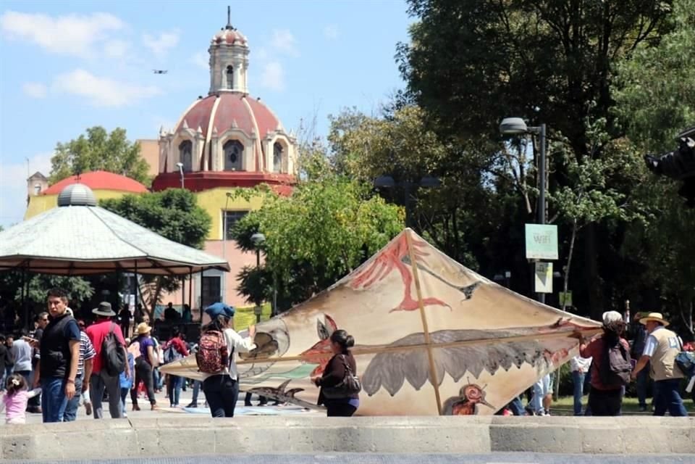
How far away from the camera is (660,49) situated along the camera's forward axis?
27.7m

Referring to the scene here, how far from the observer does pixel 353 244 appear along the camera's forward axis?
44031mm

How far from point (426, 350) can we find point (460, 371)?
1.53 feet

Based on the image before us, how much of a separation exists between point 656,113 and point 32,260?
1503 cm

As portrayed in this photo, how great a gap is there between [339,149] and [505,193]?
1373 cm

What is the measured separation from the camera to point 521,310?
15.2 meters

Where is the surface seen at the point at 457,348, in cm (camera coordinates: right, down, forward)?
(129, 137, 1507)

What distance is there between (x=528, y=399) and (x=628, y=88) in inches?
328

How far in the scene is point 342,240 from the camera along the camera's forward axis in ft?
144

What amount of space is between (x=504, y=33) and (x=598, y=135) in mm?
5618

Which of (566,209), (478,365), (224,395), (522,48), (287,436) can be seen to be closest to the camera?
(287,436)

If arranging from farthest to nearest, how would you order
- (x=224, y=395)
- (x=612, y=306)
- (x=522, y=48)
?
(x=612, y=306) > (x=522, y=48) > (x=224, y=395)

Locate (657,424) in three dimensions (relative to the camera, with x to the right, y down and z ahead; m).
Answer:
(2.48, 1.54, 10.22)

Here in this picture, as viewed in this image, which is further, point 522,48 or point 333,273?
point 333,273

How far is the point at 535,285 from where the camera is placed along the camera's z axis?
76.2 feet

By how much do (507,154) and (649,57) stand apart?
1366 centimetres

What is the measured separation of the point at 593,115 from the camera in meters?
36.4

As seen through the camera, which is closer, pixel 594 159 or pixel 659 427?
pixel 659 427

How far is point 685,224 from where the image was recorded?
26.8 m

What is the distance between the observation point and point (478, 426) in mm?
10109

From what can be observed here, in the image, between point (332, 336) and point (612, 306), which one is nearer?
point (332, 336)

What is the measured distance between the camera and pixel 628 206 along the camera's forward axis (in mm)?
33719

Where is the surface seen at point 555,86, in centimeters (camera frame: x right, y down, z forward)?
(607, -423, 3728)
